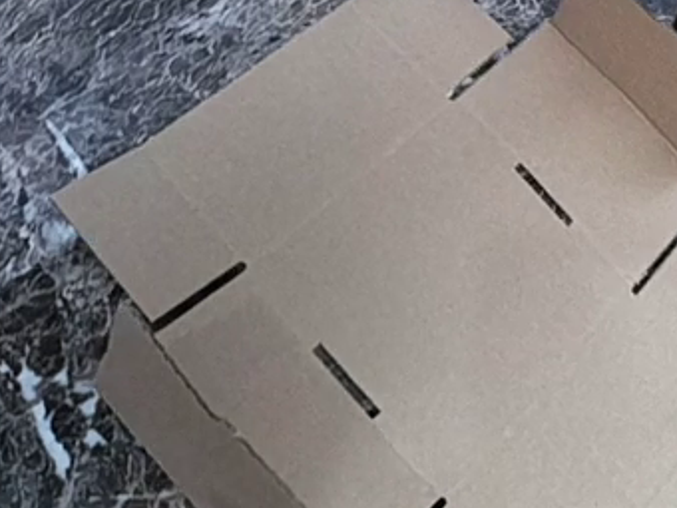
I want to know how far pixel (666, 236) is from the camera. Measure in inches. 10.2in
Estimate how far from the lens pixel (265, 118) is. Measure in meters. 0.248m
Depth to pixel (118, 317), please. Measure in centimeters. 21.9cm
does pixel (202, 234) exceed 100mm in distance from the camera yes
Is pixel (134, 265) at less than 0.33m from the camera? yes
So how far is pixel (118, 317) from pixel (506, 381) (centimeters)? 13.5cm
